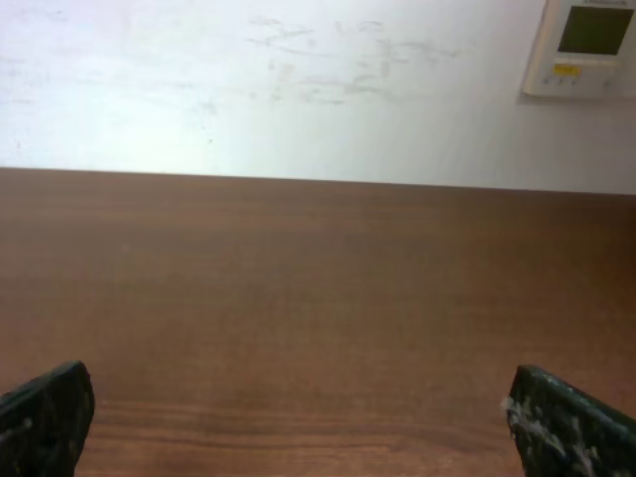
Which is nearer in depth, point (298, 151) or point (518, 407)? point (518, 407)
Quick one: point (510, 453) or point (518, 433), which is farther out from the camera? point (510, 453)
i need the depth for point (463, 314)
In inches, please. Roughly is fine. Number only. 15
